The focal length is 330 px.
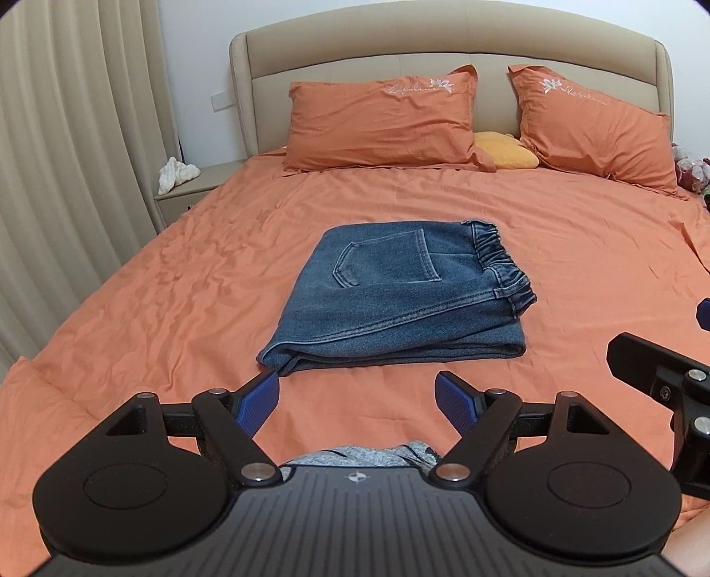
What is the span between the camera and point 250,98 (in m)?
1.133

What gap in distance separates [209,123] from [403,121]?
1040mm

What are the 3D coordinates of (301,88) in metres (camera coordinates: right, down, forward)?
(-0.204, -0.766, 1.003)

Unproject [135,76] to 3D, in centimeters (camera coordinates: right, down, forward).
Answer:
(-104.5, -105.4, 101.3)

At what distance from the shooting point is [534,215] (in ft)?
2.005

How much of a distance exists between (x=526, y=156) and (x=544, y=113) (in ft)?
0.602

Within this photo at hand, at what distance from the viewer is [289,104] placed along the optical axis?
3.660 ft

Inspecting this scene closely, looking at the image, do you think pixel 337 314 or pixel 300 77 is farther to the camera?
pixel 300 77

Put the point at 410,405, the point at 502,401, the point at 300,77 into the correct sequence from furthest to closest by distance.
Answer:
1. the point at 300,77
2. the point at 410,405
3. the point at 502,401

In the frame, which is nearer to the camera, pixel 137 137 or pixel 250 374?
pixel 250 374

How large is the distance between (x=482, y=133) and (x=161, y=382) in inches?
44.32

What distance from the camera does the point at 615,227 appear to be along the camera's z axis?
0.544 meters

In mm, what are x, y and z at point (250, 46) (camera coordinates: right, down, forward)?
(-441, -1045, 1012)

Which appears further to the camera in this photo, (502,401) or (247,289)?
(247,289)

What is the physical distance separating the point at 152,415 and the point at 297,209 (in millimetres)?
715

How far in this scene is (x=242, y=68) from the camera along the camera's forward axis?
1054mm

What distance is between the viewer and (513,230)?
57.1cm

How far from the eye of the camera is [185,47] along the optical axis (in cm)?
109.7

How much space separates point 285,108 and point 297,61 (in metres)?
0.207

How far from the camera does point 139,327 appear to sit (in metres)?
0.472

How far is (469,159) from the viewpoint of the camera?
85.9 cm

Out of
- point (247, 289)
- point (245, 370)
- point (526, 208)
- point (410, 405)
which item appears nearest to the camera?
point (410, 405)

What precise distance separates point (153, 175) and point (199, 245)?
1.023 m
